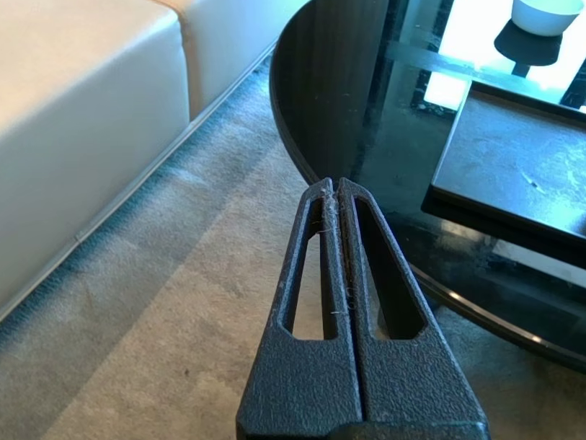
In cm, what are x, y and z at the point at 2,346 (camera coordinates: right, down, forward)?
(-52.9, 23.1, 85.2)

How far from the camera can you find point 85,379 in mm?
819

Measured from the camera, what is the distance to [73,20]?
800mm

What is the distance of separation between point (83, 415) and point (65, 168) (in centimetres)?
40.8

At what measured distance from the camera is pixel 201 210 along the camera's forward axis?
3.628 feet

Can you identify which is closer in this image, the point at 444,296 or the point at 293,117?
the point at 444,296

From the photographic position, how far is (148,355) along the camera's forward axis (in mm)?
855

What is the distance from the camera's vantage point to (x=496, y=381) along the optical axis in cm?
85.2

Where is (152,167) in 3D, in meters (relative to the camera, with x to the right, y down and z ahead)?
(-0.304, -0.111, 1.018)

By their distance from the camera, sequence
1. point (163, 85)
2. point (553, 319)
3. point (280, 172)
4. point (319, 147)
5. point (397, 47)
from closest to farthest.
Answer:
1. point (553, 319)
2. point (319, 147)
3. point (397, 47)
4. point (163, 85)
5. point (280, 172)

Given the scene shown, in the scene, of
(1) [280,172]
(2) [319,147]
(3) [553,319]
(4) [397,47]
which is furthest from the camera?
(1) [280,172]

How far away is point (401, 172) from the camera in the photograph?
55.9cm

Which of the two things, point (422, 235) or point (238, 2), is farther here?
point (238, 2)

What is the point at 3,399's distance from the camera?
2.585ft

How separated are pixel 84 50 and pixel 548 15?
30.08 inches

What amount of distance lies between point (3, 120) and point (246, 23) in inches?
27.30

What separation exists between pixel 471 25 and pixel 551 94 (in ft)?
0.71

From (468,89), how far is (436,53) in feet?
0.41

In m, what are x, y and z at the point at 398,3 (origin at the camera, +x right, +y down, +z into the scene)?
(0.192, -0.394, 0.859)

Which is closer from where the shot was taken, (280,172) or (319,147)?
(319,147)

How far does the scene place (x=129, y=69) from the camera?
804 mm

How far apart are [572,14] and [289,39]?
1.581 ft

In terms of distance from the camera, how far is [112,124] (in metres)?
0.81
